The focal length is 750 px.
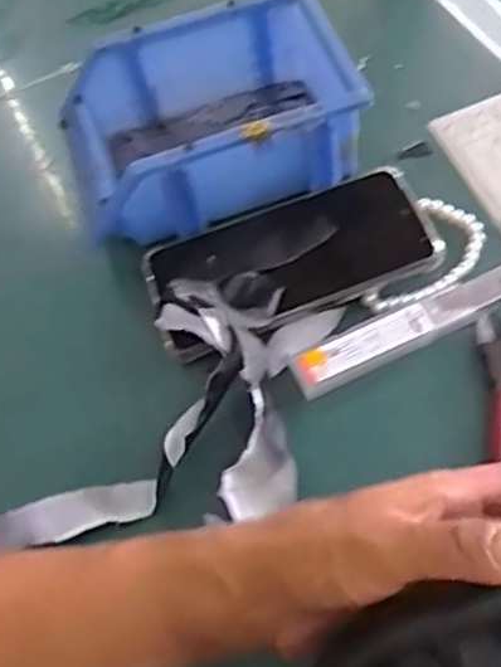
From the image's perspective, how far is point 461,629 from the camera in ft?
0.803

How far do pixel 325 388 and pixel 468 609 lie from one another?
0.175 meters

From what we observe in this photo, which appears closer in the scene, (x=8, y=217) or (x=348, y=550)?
(x=348, y=550)

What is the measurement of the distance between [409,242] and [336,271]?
47 millimetres

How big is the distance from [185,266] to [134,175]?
60mm

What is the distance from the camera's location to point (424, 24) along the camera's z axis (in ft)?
1.804

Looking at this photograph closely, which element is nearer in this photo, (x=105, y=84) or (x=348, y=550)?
(x=348, y=550)

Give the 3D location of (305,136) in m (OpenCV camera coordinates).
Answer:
(0.032, -0.115, 0.422)

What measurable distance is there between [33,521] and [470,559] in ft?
0.758

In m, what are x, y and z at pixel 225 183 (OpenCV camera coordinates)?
(-0.014, -0.090, 0.440)

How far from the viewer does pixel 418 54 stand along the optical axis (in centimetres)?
53.5

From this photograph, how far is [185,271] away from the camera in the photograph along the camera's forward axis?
431 mm

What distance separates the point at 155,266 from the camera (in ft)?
1.490

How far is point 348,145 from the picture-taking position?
0.454 meters

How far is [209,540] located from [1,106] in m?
0.399

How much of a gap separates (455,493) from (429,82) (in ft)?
1.095

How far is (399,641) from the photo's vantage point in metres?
0.251

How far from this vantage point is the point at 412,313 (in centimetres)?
41.5

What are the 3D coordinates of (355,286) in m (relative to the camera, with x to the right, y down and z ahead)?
(0.061, -0.028, 0.423)

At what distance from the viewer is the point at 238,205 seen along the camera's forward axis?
464 millimetres
